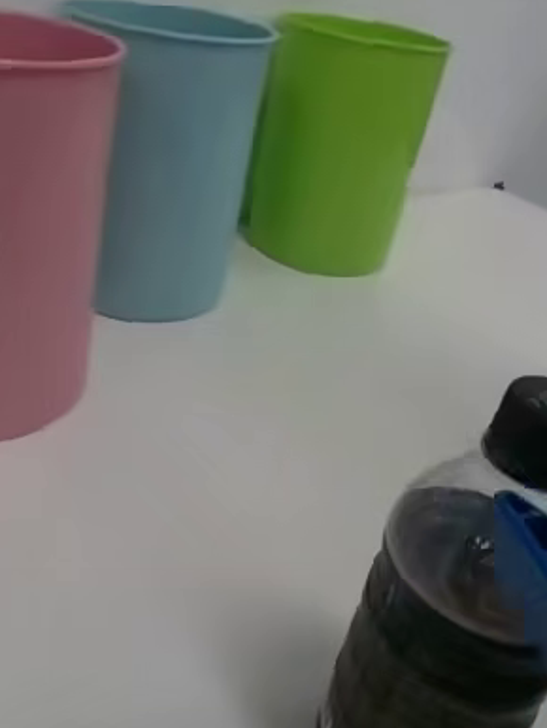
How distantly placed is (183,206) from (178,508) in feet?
0.770

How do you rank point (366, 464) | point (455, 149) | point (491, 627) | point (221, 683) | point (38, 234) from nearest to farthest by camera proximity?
point (491, 627) → point (221, 683) → point (38, 234) → point (366, 464) → point (455, 149)

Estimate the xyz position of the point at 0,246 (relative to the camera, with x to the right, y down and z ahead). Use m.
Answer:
(-0.141, -0.061, 0.370)

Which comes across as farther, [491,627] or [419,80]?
[419,80]

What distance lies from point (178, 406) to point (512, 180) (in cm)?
82.9

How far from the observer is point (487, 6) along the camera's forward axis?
0.890m

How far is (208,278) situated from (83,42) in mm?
217

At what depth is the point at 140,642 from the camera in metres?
0.340

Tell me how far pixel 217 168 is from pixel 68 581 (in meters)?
0.315

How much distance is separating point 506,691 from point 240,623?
14.9cm

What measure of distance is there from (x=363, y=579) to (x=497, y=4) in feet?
2.571

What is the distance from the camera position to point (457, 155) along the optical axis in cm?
101.4

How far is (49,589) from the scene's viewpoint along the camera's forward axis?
1.164 ft

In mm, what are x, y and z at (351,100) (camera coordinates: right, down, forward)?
(69, -231, 642)

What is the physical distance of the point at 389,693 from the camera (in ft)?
0.848

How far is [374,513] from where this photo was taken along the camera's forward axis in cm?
44.5

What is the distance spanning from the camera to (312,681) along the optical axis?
0.340 m

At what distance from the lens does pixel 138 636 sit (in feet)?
1.121

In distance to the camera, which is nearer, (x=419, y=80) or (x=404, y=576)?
(x=404, y=576)

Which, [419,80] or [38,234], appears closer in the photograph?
[38,234]

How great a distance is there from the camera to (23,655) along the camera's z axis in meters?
0.322

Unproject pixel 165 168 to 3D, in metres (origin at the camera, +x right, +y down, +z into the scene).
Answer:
(-0.078, -0.141, 0.521)

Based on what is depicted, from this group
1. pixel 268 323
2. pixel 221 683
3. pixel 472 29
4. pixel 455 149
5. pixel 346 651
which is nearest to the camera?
pixel 346 651
